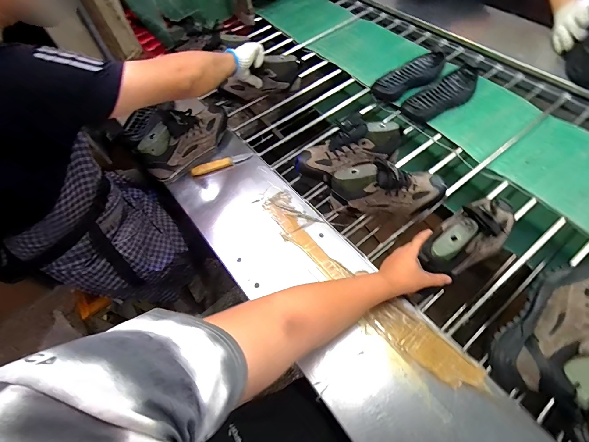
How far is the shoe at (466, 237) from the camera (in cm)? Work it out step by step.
Opposite edges: (420, 263), (513, 210)
True size parallel to the image plane: about 20.4 cm
Apparent size = sqrt((513 - 420)^2 + (263 - 210)^2) = 107 px
Focal length: about 300 px
Depth = focal length * true size / apparent size = 300 * 20.4 / 107 = 57.2 cm
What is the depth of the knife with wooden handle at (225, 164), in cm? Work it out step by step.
Opposite edges: (190, 173), (252, 153)
True size parallel to the image plane: about 16.9 cm
Apparent size = sqrt((252 - 190)^2 + (173 - 153)^2) = 65 px
Depth = focal length * true size / apparent size = 300 * 16.9 / 65 = 78.0 cm
